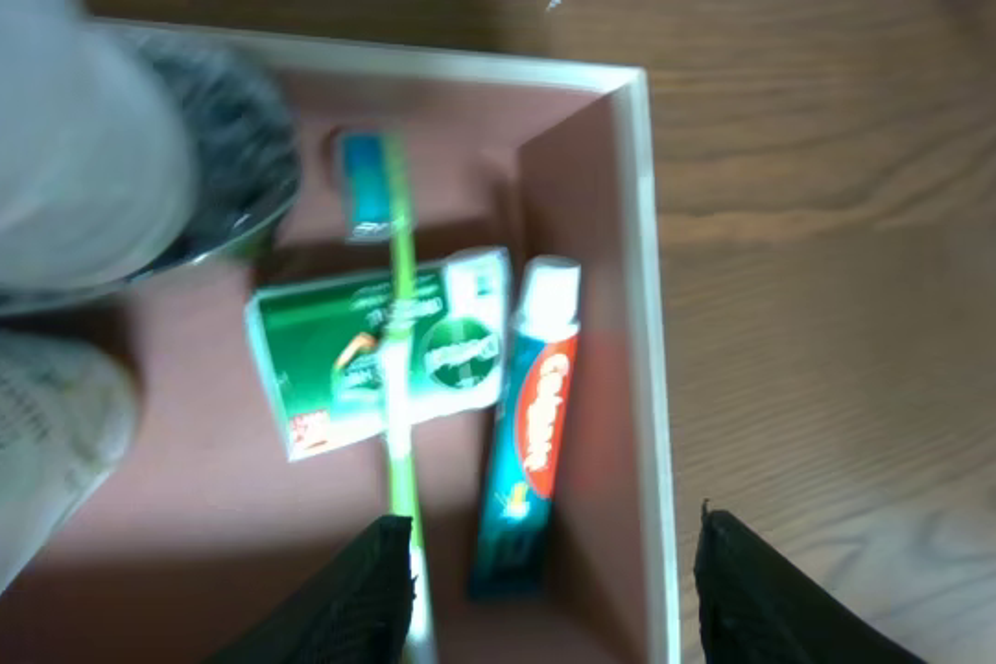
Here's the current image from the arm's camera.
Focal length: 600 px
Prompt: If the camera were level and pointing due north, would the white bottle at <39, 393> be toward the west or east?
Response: west

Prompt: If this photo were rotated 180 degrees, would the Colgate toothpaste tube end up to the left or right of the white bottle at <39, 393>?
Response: left

